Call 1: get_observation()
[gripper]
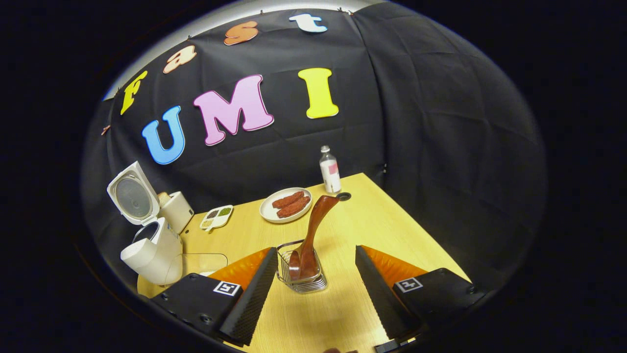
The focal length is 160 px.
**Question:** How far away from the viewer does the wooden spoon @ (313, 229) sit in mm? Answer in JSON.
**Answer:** {"value_mm": 255}

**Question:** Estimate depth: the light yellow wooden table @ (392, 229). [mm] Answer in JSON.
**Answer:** {"value_mm": 340}

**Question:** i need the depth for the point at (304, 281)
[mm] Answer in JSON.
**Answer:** {"value_mm": 210}

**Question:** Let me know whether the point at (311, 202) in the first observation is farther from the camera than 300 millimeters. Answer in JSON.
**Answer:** {"value": true}

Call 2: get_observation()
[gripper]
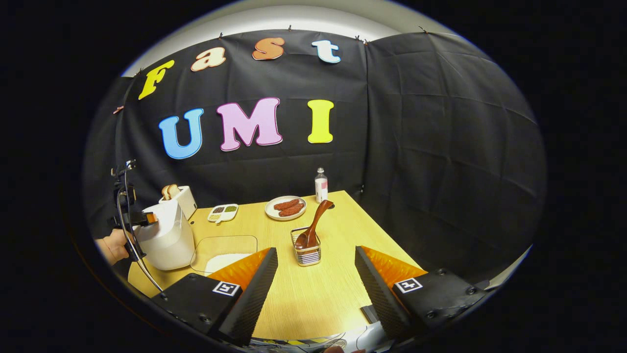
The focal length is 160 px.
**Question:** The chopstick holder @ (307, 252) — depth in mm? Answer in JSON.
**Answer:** {"value_mm": 392}

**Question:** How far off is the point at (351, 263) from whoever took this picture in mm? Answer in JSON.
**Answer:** {"value_mm": 400}

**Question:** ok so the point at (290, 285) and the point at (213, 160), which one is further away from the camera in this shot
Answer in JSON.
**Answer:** {"value": "point at (213, 160)"}

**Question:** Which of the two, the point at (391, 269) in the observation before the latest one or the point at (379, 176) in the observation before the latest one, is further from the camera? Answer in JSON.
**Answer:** {"value": "point at (379, 176) in the observation before the latest one"}

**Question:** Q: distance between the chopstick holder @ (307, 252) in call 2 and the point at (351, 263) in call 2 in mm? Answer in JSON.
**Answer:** {"value_mm": 143}

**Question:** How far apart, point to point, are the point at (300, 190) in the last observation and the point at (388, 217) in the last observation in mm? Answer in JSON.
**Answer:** {"value_mm": 626}

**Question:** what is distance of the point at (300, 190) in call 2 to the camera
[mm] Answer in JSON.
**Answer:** {"value_mm": 981}

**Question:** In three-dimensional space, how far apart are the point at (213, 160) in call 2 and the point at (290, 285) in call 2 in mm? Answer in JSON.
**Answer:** {"value_mm": 805}

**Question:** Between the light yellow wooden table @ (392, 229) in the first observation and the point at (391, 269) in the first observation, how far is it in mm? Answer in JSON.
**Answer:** {"value_mm": 300}

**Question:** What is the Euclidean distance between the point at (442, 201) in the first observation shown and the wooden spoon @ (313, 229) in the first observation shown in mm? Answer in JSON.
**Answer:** {"value_mm": 676}

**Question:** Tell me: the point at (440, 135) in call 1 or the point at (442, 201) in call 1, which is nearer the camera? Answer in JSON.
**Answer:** {"value": "point at (440, 135) in call 1"}

